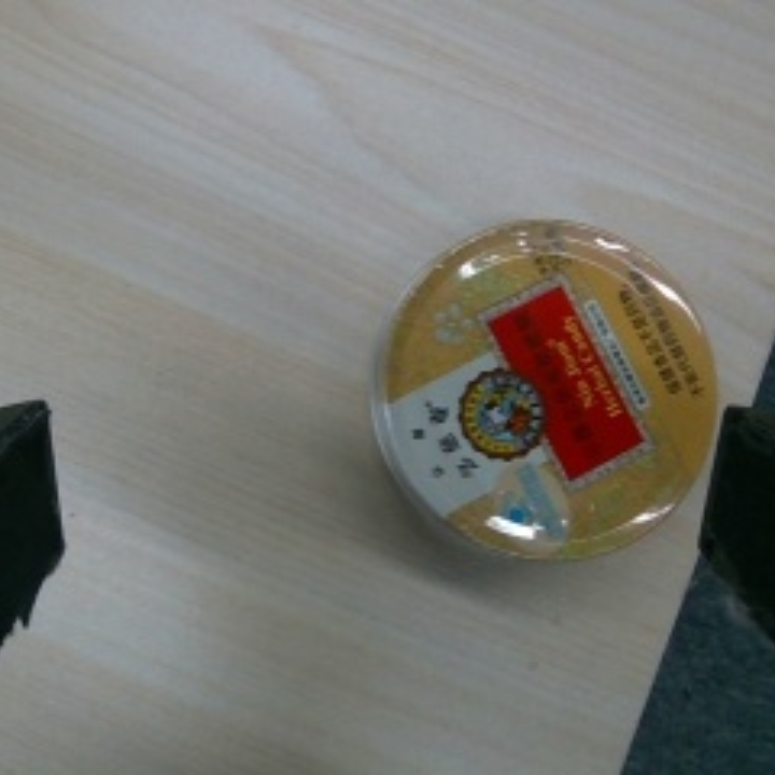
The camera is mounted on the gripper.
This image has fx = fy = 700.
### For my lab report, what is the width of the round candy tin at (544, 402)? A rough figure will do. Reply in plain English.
The width across the round candy tin at (544, 402) works out to 0.07 m.

